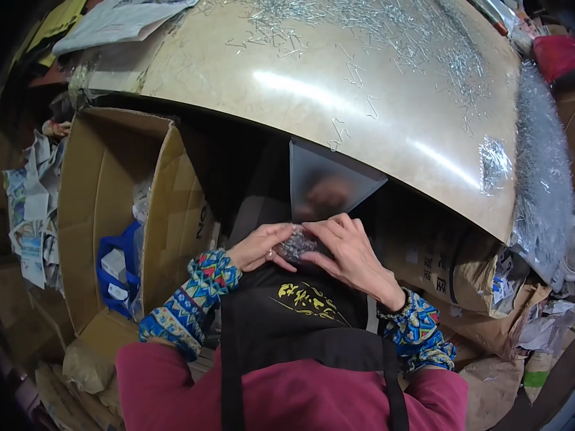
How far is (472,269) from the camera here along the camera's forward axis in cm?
44.8

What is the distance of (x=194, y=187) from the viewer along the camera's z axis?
0.478 m

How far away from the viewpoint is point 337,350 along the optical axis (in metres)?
0.239

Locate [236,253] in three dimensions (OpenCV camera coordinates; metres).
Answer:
(-0.088, 0.064, 0.367)

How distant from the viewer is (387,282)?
0.290 m

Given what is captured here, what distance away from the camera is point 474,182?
287 millimetres

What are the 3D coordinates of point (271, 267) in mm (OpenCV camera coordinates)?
(-35, 109, 456)

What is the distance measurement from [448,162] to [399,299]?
0.772 ft

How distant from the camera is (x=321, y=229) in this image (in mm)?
317

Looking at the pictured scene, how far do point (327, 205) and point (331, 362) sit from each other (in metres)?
0.260

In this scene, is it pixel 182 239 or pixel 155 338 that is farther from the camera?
pixel 182 239

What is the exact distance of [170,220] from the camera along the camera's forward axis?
403 mm

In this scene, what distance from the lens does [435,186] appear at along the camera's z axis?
0.286 m

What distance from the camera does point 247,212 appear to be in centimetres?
49.5

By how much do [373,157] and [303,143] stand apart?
0.323 feet

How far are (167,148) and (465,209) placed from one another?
1.684ft

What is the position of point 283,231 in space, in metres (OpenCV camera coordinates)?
(-0.006, 0.026, 0.368)

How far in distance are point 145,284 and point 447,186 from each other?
1.816 ft

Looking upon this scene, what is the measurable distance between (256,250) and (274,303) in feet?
0.318
